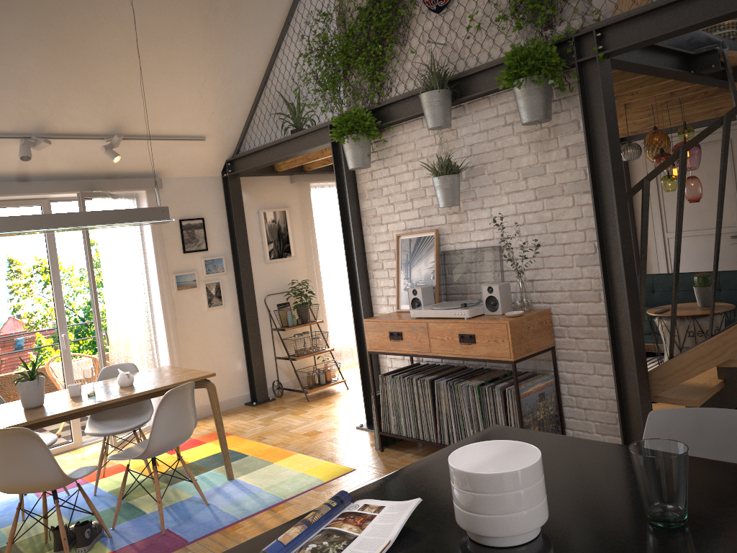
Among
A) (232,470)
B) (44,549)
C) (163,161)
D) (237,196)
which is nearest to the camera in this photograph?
(44,549)

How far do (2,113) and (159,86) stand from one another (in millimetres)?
1201

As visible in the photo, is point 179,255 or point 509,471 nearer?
point 509,471

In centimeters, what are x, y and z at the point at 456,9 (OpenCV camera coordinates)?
(59, -160, 423)

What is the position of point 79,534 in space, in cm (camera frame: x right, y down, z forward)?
(-158, 156, 348)

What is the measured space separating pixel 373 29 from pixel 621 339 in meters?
2.80

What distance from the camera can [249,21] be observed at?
5.38 metres

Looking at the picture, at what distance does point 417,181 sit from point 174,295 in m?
2.85

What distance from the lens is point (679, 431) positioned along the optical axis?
201cm

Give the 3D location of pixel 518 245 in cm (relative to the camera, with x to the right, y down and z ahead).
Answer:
(96, -3, 406)

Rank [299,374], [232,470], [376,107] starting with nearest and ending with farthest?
[232,470] < [376,107] < [299,374]

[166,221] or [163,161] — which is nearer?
[166,221]

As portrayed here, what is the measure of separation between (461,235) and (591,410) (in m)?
1.39

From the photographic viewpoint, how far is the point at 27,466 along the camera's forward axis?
323 centimetres

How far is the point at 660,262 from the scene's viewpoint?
8111 millimetres

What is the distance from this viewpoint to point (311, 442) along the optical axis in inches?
197

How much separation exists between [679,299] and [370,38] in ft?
13.7

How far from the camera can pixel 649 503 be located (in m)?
1.19

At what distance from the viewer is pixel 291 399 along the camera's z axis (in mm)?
6549

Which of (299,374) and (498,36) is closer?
(498,36)

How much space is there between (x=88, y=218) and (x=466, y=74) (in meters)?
2.64

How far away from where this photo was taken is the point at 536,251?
3.97m

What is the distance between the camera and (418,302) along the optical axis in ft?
14.5
